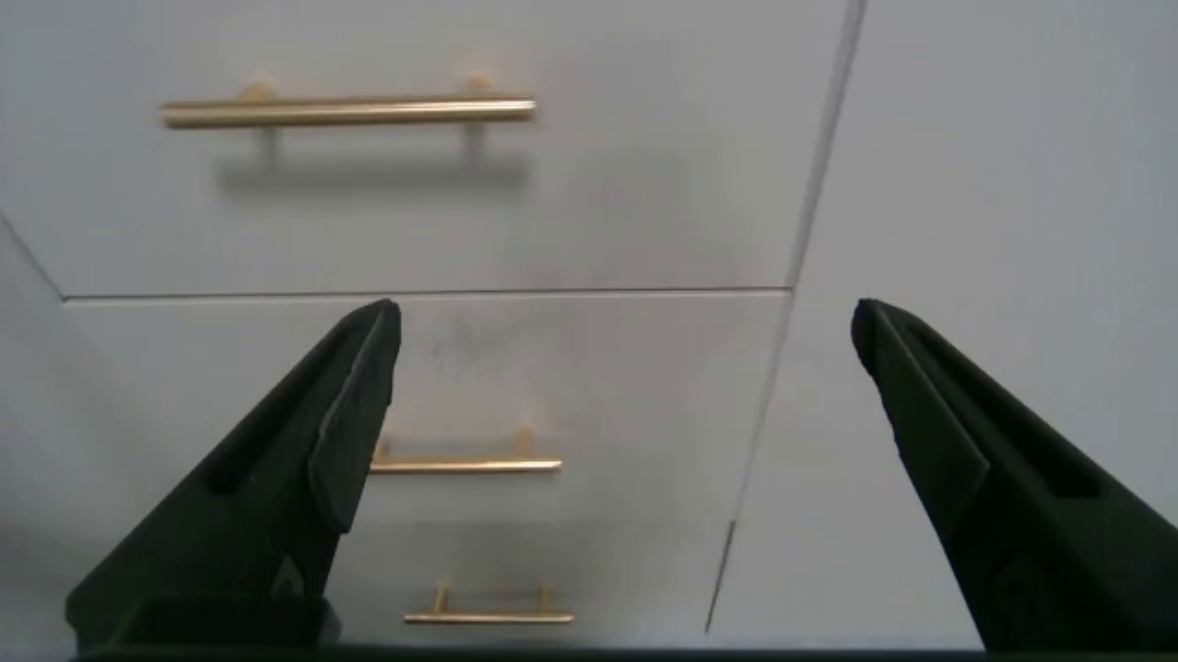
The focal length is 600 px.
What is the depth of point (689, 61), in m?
0.237
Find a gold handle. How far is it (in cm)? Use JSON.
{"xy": [254, 111], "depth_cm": 22.5}
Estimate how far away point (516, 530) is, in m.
0.485
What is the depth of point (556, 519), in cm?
47.1
